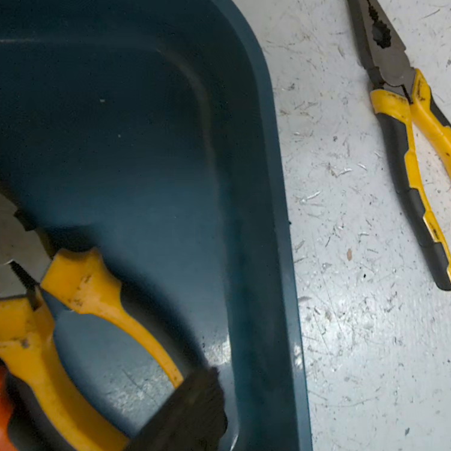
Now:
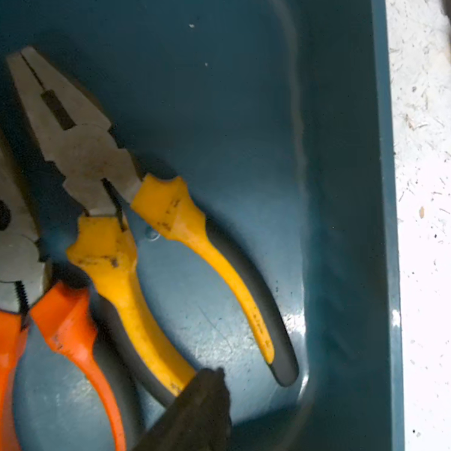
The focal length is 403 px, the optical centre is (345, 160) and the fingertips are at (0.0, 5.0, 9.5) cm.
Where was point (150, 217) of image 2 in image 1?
[60, 295]
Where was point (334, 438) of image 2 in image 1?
out of view
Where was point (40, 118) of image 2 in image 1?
out of view
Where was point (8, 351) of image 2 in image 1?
out of view
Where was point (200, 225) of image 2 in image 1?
[114, 296]
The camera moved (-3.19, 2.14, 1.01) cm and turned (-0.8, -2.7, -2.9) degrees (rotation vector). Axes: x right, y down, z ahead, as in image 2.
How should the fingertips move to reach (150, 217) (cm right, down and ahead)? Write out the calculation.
Match in image 1: (60, 295)
Lens distortion: small
Without the rotation = (60, 295) rotated by (0.8, 2.7, 2.9) degrees = (83, 271)
Parallax in x = 83 - 150 = -67 px
Pixels from centre = 83 - 345 = -262 px
Depth = (focal length × move right - pixels from centre × move ahead) / parallax = (403 × (-3.19) - (-262) × 1.01) / (-67) = (-1285.57 - (-264.62)) / (-67) = -1020.95 / (-67) = 15.2 cm
Right of the camera ≈ -7.4 cm
Down from the camera ≈ 2.0 cm
From the fingertips = (right, down, depth) - fingertips = (-7.4, 2.0, 15.2) - (0.0, 5.0, 9.5) = (-7.4, -3.0, 5.7) cm
Would the fingertips close on that exact spot? no
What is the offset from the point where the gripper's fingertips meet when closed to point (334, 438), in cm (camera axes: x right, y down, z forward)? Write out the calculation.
Match in image 1: out of view, so can't triangulate
Depth by eye ≈ 17.7 cm
Right of the camera ≈ -0.5 cm
Down from the camera ≈ 11.4 cm
From the fingertips = (right, down, depth) - fingertips = (-0.5, 11.4, 17.7) - (0.0, 5.0, 9.5) = (-0.5, 6.4, 8.2) cm
Would the fingertips close on that exact spot? no
